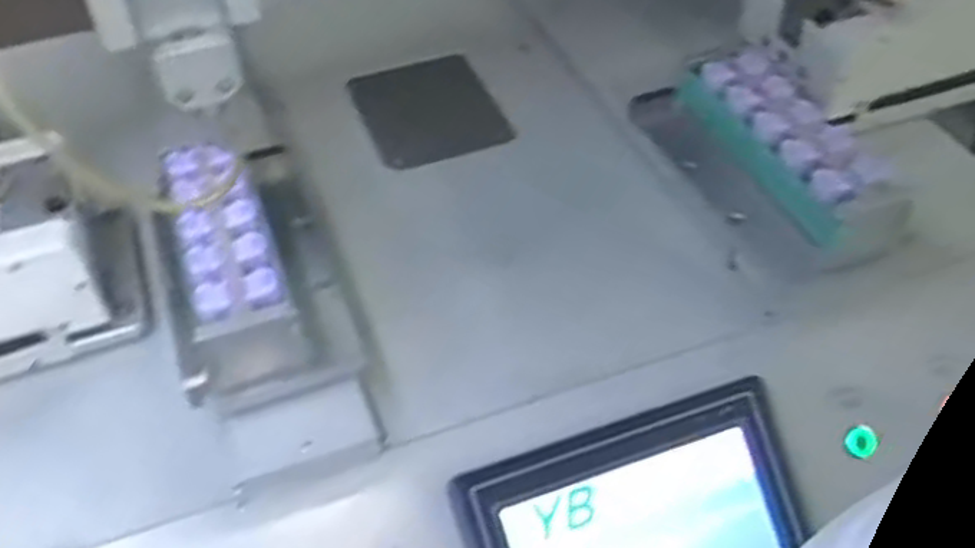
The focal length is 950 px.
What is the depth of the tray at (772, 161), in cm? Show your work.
Endpoints: (692, 63), (864, 261)
True size ≈ 17.7 cm
Size in the image = √((864 - 692)² + (261 - 63)²) = 262 px
Distance from the camera = focal length · true size / size in the image = 950 · 17.7 / 262 = 64.2 cm
